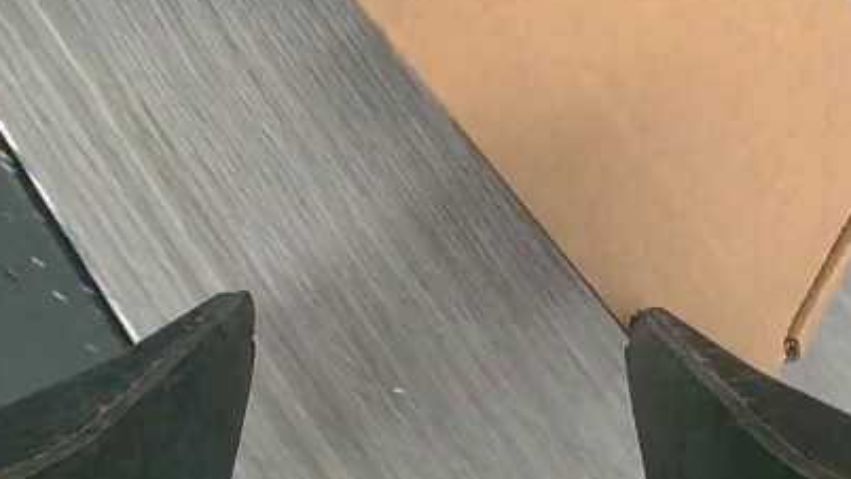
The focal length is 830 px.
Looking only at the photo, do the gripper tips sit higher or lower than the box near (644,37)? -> Lower
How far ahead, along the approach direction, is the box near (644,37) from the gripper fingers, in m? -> 0.042 m
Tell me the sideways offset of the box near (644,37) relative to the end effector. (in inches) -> Right: 1.5 in
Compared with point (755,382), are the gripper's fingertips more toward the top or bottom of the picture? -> Top
